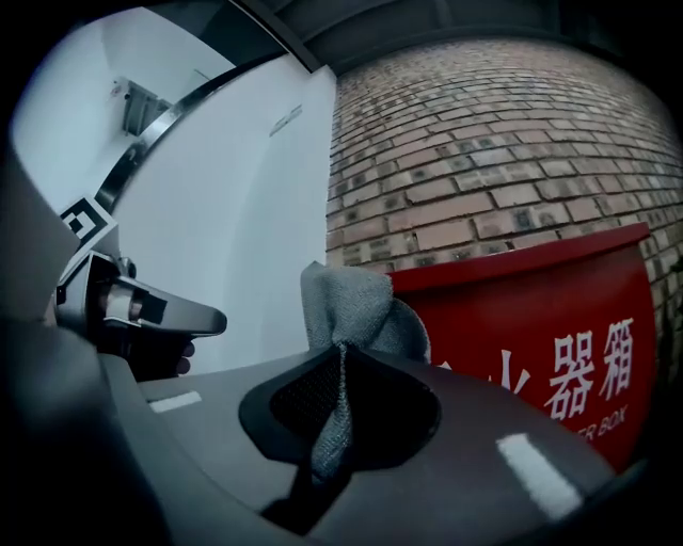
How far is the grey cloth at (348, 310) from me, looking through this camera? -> 11.7cm
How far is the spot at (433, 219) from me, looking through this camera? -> 31.2cm
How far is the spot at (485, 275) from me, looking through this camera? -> 8.6cm
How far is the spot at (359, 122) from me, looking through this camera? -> 55.8cm
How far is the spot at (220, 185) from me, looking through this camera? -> 39.8cm
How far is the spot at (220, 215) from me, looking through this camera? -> 38.9cm
